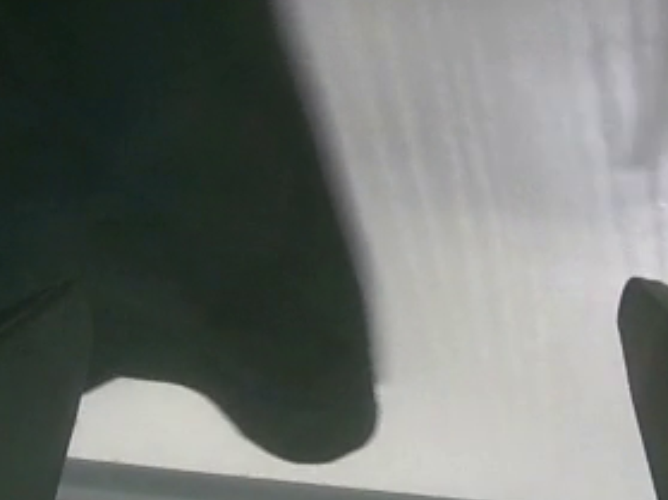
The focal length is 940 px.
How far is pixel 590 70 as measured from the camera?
137 mm

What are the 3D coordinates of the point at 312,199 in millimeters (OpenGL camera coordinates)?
(-4, 10, -173)

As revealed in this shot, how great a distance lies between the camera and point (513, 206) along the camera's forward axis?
6.44 inches

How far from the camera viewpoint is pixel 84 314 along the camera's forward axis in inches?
5.91

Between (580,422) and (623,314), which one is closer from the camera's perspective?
(623,314)

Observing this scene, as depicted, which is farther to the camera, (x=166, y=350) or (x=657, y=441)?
(x=166, y=350)

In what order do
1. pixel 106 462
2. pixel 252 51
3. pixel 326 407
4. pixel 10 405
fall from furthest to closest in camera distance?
1. pixel 106 462
2. pixel 326 407
3. pixel 252 51
4. pixel 10 405

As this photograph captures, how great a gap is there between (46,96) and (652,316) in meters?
0.11

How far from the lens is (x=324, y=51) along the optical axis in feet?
0.48

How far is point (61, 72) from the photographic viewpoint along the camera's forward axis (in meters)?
0.16

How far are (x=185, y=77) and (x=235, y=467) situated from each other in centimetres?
15.3

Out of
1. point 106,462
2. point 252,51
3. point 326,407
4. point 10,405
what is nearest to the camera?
point 10,405

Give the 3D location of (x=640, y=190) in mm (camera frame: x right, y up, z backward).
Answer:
(51, 10, -153)

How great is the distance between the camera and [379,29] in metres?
0.14

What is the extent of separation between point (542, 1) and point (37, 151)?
0.324ft

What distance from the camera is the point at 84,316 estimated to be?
150 mm

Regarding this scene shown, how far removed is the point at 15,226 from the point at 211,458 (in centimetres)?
11.0

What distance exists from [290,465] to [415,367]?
7.3 cm

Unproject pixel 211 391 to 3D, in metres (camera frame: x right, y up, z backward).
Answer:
(-0.030, -0.034, -0.231)

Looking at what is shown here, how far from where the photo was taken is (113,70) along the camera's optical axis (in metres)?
0.16

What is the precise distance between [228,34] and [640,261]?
0.08 metres

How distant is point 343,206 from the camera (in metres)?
0.17
